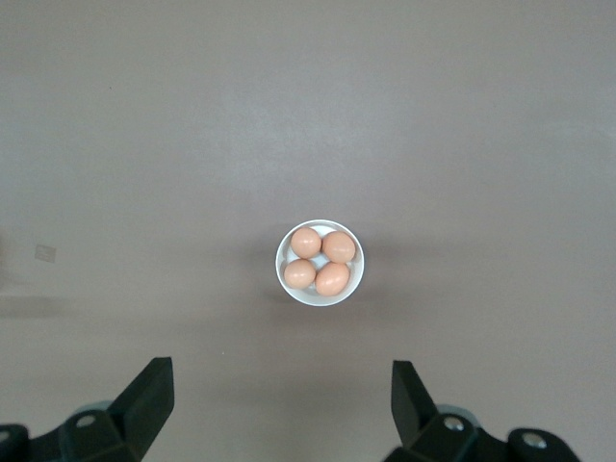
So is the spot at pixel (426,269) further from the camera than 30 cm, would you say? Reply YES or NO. YES
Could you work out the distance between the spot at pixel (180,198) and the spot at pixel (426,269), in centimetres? Measured in 3D, the distance from the spot at pixel (180,198) to the spot at pixel (426,269) is 37.7 cm.
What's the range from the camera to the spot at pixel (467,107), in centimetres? The spot at pixel (467,107) sits 52.3 cm from the camera.
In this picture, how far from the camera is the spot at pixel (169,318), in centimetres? The spot at pixel (169,318) lies at roughly 56.3 cm from the camera.
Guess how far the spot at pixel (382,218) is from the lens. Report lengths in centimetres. Looking through the camera, the spot at pixel (382,218) is about 54.3 cm away.
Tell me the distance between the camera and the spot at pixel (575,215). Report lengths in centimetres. The z-distance from the camera to the spot at pixel (575,215) is 54.3 cm.
